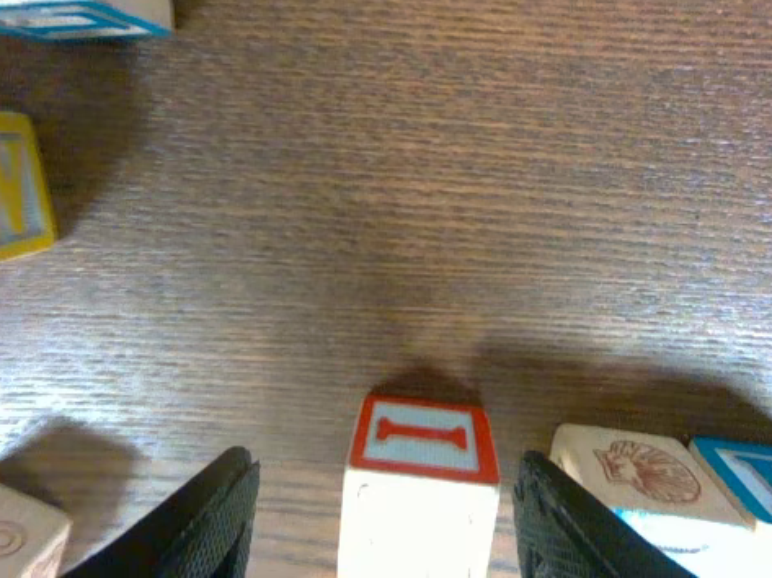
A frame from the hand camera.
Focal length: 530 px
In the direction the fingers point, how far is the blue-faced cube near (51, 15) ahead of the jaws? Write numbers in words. One inch.
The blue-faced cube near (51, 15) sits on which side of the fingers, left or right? Left.
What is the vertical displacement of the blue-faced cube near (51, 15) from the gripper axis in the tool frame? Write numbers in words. Three inches up.
